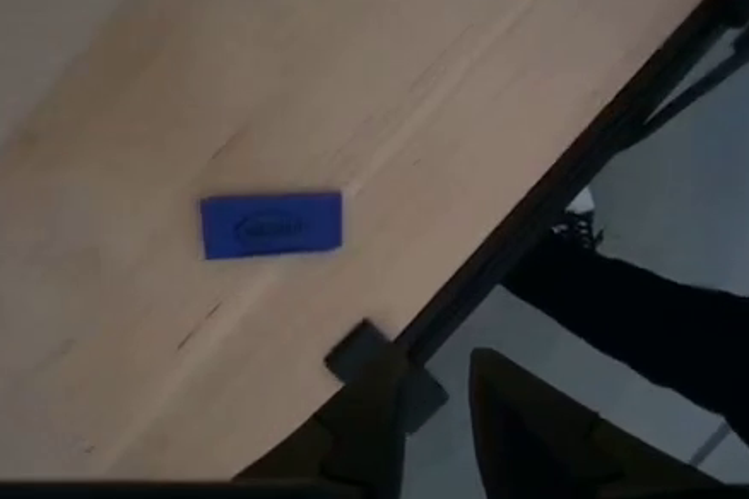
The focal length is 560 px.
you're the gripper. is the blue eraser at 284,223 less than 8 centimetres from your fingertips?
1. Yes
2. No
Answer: 2. No
